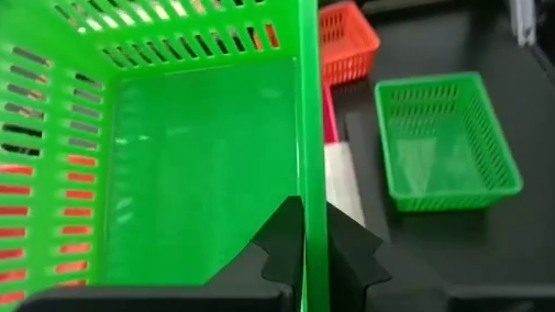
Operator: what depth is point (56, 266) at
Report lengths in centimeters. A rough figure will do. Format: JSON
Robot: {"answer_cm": 17}
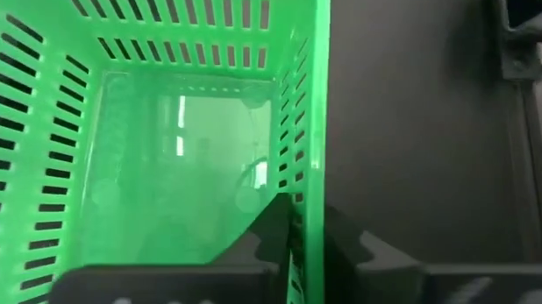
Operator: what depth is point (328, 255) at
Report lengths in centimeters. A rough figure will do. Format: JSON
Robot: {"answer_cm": 7}
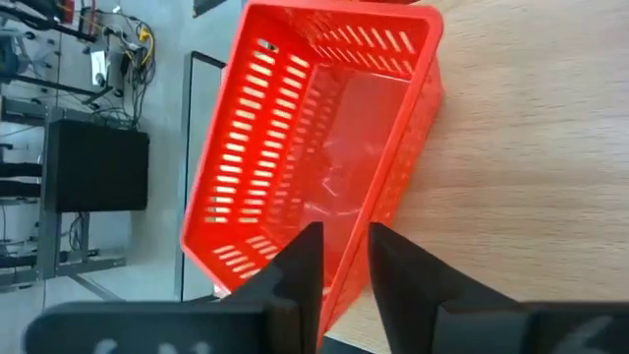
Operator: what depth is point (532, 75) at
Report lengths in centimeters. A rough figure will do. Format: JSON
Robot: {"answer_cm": 14}
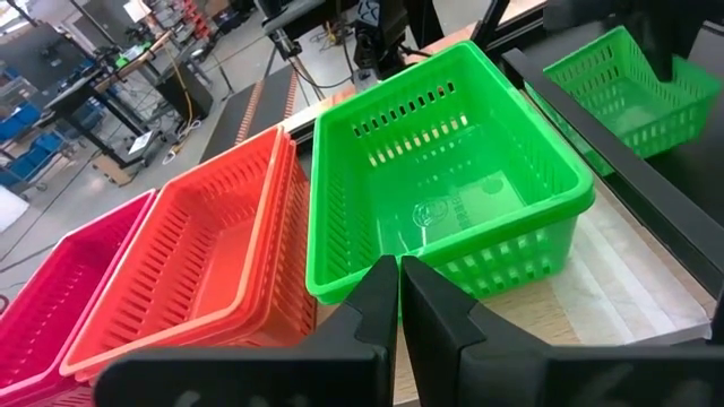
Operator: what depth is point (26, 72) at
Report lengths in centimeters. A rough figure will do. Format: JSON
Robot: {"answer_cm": 307}
